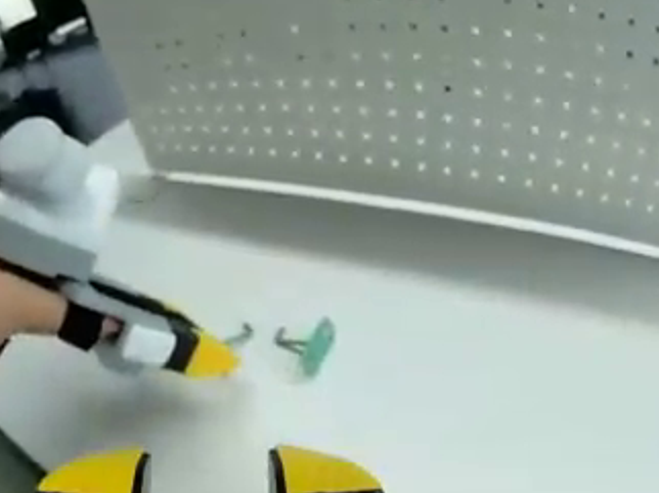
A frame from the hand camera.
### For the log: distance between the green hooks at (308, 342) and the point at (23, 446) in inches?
9.3 in.

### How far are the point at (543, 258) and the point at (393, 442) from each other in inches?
8.5 in.

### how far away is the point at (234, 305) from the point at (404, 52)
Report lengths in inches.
10.0 in.

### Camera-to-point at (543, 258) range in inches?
14.2 in.

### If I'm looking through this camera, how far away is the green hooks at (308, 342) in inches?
11.7 in.

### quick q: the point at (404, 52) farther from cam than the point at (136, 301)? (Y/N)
Y.

